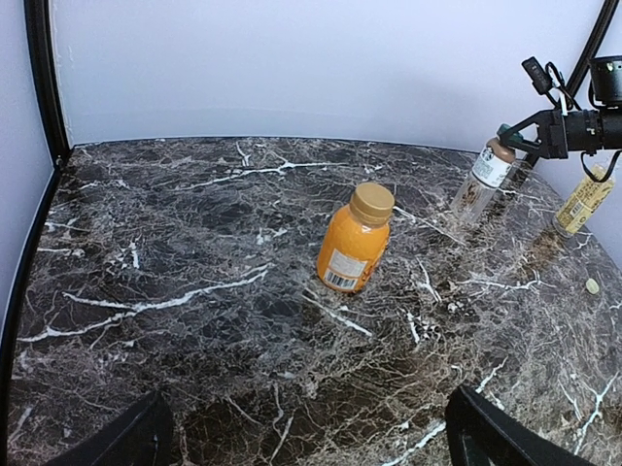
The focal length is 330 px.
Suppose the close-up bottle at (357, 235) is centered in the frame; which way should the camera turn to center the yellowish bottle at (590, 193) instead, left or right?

right

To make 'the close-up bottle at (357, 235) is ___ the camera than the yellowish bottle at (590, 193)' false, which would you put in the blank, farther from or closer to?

farther from

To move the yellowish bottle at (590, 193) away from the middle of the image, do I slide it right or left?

right

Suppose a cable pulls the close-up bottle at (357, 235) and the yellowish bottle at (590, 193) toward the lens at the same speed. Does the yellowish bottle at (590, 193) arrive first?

no

